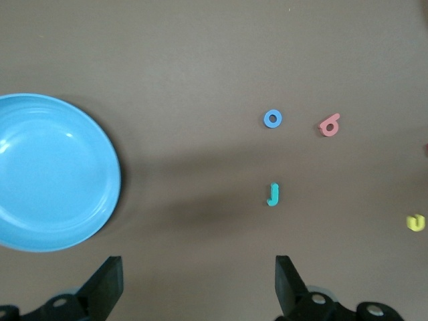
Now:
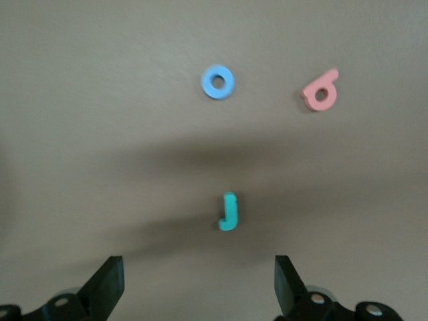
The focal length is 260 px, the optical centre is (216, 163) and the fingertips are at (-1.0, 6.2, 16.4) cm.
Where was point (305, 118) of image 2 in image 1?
[319, 140]
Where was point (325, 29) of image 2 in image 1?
[333, 90]
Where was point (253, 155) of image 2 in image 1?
[289, 161]
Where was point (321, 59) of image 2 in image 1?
[330, 106]
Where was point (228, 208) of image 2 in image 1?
[273, 192]
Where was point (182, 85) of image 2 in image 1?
[251, 119]
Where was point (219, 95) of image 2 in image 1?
[272, 126]
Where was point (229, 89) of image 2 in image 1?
[278, 123]
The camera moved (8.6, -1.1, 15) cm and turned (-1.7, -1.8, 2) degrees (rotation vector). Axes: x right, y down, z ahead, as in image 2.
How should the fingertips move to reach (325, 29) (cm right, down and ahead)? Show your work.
In image 1: (333, 90)
Lens distortion: small
With the camera's turn undone = (333, 90) rotated by (1.7, 1.8, -2) degrees = (341, 76)
Disparity in y = 76 − 29 = 47 px
Pixels from centre = 76 − 163 = -87 px
Depth = (focal length × move down − pixels from centre × move ahead) / disparity = (260 × (-1.1) − (-87) × 15) / 47 = (-286 − (-1305)) / 47 = 1019 / 47 = 21.7 cm
Right of the camera = (x − centre x) × depth / focal length = (325 − 216) × 21.7 / 260 = 9.1 cm
Down from the camera = (y − centre y) × depth / focal length = (29 − 163) × 21.7 / 260 = -11.2 cm
Offset = (right, down, depth) − fingertips = (9.1, -11.2, 21.7) − (-1.0, 6.2, 16.4) = (10.1, -17.4, 5.3) cm
Is that point where the fingertips would close? no
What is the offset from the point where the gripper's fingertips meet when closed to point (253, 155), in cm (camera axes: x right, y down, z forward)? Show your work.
In image 1: (289, 161)
Lens distortion: small
With the camera's turn undone = (289, 161) rotated by (1.7, 1.8, -2) degrees = (298, 151)
Disparity in x = 298 − 253 = 45 px
Pixels from centre = 298 − 216 = 82 px
Depth = (focal length × move right − pixels from centre × move ahead) / disparity = (260 × 8.6 − 82 × 15) / 45 = (2236 − 1230) / 45 = 1006 / 45 = 22.4 cm
Right of the camera = (x − centre x) × depth / focal length = (253 − 216) × 22.4 / 260 = 3.2 cm
Down from the camera = (y − centre y) × depth / focal length = (155 − 163) × 22.4 / 260 = -0.7 cm
Offset = (right, down, depth) − fingertips = (3.2, -0.7, 22.4) − (-1.0, 6.2, 16.4) = (4.2, -6.9, 6.0) cm
Is that point where the fingertips would close? no
